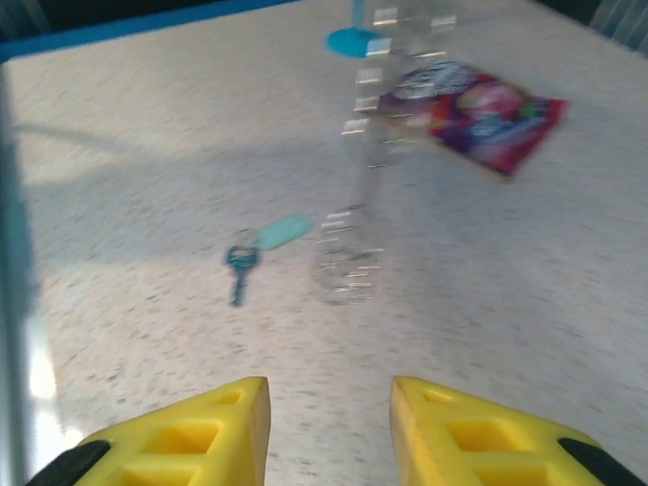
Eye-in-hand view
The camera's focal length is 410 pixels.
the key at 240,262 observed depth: 30.2 centimeters
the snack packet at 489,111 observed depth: 37.8 centimeters
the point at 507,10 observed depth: 59.2 centimeters
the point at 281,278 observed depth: 29.4 centimeters
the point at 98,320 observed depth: 27.0 centimeters
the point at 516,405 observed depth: 24.2 centimeters
